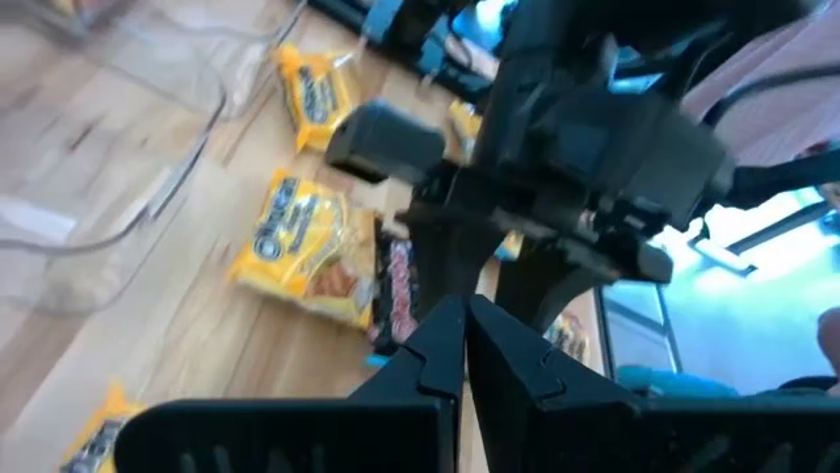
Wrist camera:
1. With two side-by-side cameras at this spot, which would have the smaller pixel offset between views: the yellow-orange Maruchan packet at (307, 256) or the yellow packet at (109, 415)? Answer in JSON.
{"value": "the yellow-orange Maruchan packet"}
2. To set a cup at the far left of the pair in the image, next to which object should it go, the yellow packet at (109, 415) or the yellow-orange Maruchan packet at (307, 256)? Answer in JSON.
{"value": "the yellow packet"}
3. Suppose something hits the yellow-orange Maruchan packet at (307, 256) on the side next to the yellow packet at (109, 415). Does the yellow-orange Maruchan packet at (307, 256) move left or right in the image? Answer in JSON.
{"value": "right"}
